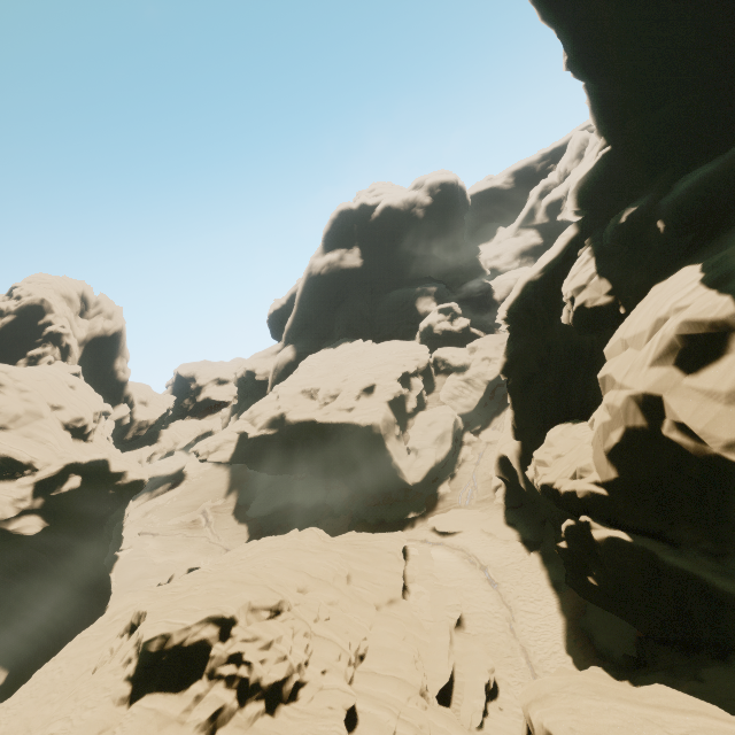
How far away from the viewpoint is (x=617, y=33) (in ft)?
56.6

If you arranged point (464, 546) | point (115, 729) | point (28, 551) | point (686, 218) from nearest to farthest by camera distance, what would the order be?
1. point (115, 729)
2. point (686, 218)
3. point (464, 546)
4. point (28, 551)

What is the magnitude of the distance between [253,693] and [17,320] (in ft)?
241

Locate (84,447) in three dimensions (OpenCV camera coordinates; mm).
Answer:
(-37649, 10615, 48875)

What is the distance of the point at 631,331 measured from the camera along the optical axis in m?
15.2

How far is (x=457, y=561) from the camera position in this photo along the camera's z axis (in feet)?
97.4

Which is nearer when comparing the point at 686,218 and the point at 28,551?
the point at 686,218

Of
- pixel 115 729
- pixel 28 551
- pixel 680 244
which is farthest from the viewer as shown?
pixel 28 551

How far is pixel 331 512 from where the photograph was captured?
48.2 metres

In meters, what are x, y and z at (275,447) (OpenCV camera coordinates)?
(-12.65, 10.92, 50.28)

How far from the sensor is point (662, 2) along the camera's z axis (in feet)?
51.5

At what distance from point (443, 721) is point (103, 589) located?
4262 cm

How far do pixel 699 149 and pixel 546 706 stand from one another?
22.1 meters

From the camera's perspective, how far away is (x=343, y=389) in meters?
50.3

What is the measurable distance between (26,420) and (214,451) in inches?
842

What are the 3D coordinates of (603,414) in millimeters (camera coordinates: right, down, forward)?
(9934, 1958, 15469)

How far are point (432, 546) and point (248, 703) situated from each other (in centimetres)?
2207

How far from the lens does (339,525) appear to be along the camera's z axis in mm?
45000

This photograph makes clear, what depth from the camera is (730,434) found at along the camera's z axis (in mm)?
10203

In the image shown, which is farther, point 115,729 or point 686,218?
point 686,218

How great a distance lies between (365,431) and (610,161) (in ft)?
108

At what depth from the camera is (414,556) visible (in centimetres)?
3022

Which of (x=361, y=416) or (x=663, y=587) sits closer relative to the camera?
(x=663, y=587)
